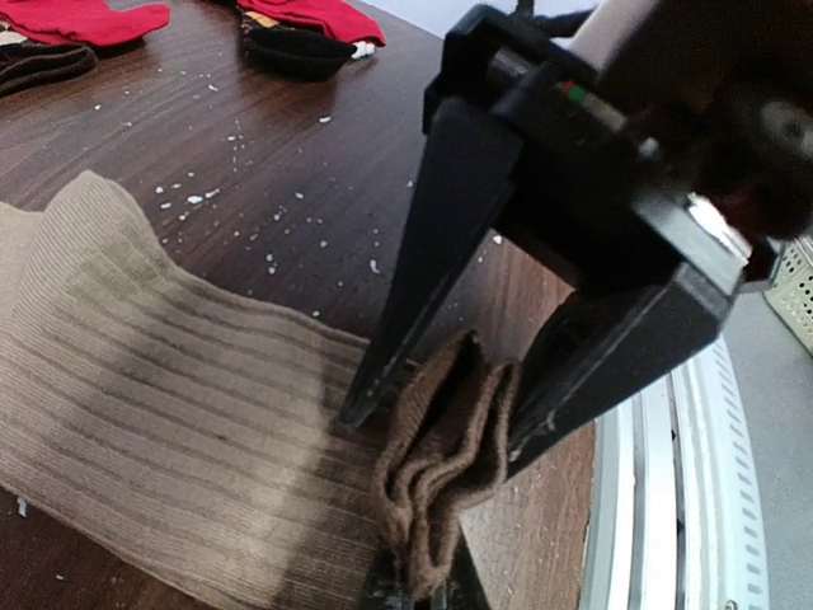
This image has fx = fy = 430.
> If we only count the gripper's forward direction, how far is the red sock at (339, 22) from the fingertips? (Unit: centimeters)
Approx. 28.4 cm.
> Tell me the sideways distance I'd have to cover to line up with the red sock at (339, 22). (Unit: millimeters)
67 mm left.
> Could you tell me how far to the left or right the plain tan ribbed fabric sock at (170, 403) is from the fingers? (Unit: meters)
0.065 m left.
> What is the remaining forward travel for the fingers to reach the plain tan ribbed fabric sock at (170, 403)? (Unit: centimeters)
Approx. 1.5 cm.
